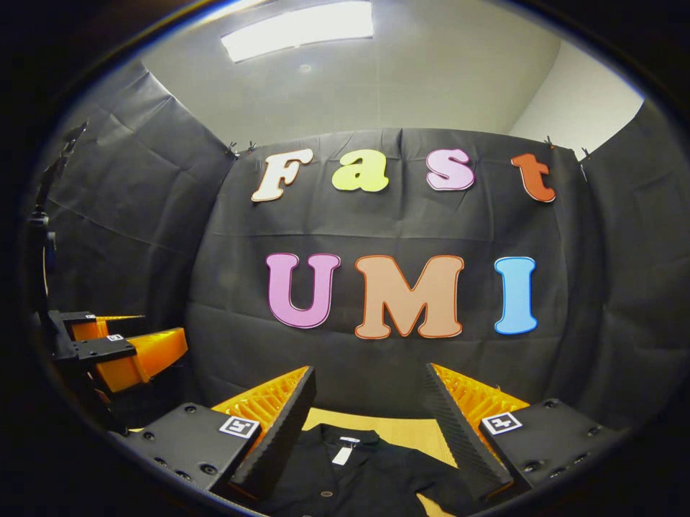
Along the camera's viewing axis, pixel (217, 182) is 102 cm out.
Pixel (438, 315) has a depth from the camera of 67 cm.
Looking through the camera, pixel (425, 324) is about 67 cm away.
Measured in 3D, the distance from pixel (438, 315) to pixel (410, 106) is 198 cm.
